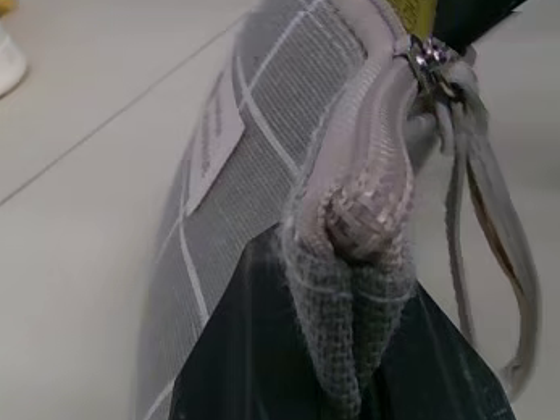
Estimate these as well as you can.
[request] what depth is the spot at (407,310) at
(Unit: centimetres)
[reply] 7 cm.
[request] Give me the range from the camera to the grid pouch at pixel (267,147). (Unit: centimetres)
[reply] 13 cm.
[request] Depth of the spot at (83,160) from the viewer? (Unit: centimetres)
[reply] 30 cm.
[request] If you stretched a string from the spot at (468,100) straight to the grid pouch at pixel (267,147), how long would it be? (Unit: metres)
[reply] 0.04 m.
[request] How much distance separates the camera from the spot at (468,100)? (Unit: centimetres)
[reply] 10 cm.
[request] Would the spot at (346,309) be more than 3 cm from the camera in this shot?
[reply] Yes.
